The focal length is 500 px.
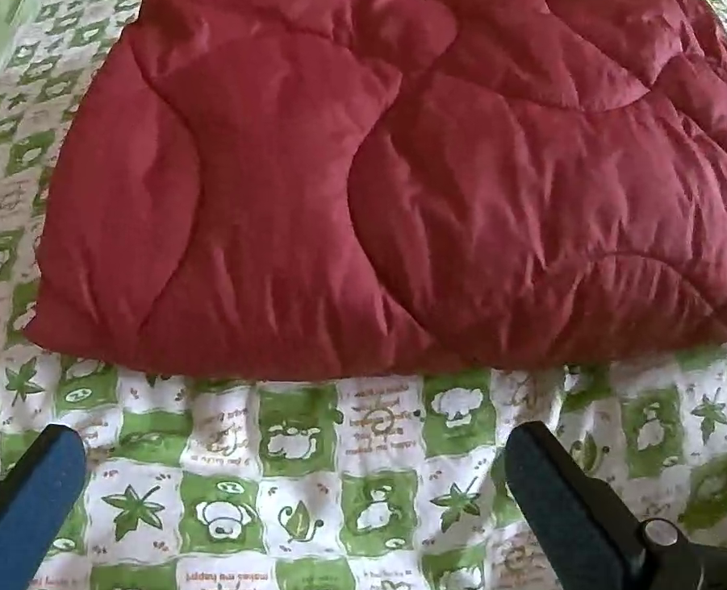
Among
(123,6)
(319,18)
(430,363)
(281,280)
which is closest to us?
(281,280)

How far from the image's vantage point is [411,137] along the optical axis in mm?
201

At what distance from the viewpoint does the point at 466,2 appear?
0.848 ft

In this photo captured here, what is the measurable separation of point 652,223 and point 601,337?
5.4 cm

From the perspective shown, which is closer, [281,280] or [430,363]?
[281,280]

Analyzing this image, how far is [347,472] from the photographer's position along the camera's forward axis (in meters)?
0.24

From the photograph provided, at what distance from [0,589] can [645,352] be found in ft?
0.85

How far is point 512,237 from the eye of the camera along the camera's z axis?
18.3 centimetres

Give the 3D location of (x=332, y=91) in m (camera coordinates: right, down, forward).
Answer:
(-0.012, -0.093, 0.213)

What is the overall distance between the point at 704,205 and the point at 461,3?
0.586 feet

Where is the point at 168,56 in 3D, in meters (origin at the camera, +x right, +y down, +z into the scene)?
(-0.100, -0.127, 0.227)

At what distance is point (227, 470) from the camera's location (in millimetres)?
227

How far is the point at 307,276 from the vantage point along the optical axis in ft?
0.60

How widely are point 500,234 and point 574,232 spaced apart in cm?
3.2

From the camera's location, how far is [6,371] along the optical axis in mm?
223

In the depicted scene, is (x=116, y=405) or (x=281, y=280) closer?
(x=281, y=280)

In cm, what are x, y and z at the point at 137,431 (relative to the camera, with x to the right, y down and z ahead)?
(-11.1, 7.0, 22.5)

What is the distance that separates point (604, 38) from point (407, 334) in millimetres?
215

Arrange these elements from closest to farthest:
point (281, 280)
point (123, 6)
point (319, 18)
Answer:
1. point (281, 280)
2. point (319, 18)
3. point (123, 6)

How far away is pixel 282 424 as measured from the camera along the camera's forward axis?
24.0 centimetres

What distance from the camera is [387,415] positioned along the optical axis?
9.58 inches

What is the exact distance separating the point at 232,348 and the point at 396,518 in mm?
120
